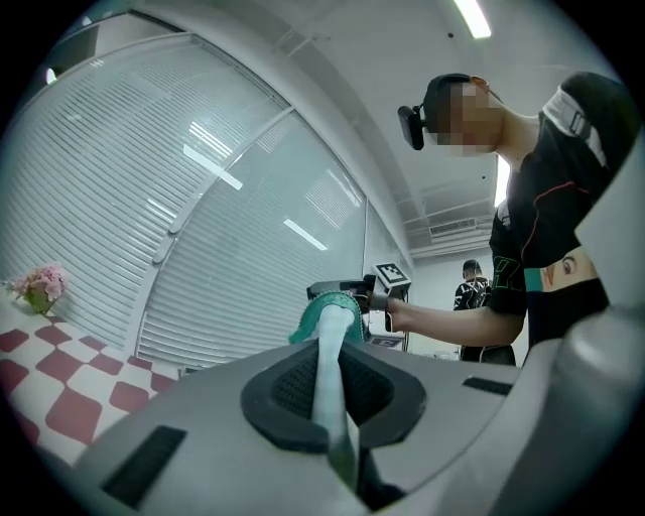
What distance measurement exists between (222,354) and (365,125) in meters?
2.597

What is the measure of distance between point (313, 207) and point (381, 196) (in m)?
1.466

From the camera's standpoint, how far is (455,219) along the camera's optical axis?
7.888 feet

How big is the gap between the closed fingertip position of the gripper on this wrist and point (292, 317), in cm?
60.0

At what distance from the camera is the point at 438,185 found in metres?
2.018

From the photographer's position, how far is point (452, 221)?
245.7 centimetres

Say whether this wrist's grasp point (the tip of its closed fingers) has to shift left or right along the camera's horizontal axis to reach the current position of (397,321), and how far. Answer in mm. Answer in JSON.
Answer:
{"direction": "right", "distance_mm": 123}

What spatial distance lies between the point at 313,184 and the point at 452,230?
9.637 ft

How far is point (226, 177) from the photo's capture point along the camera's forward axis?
496 millimetres

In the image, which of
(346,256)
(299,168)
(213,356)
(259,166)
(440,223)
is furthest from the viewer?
(440,223)

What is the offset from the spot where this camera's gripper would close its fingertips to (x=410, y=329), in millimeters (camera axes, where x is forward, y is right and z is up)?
(130, 149, -71)

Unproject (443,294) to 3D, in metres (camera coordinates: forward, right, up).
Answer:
(2.420, 2.282, -0.658)

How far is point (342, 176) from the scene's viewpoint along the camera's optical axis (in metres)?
1.197

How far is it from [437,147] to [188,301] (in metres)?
2.877

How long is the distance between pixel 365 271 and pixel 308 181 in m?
0.803

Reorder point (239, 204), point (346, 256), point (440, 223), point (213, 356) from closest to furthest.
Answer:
point (213, 356), point (239, 204), point (346, 256), point (440, 223)

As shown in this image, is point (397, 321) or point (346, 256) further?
point (346, 256)

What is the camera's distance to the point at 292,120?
83.1 centimetres

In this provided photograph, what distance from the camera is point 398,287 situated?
26.3 cm

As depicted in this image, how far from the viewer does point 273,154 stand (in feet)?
2.253

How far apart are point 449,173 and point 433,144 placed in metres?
0.575

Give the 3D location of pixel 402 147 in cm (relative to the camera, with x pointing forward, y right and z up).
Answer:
(171.6, 111.0, 159.2)

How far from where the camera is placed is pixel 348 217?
1.149 meters

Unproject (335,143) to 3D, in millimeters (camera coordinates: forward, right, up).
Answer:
(1182, 102, 1062)

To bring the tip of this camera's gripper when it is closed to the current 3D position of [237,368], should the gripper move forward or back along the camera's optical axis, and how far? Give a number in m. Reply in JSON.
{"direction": "back", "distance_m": 0.051}

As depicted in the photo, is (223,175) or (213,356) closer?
(213,356)

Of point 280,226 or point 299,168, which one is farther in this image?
point 299,168
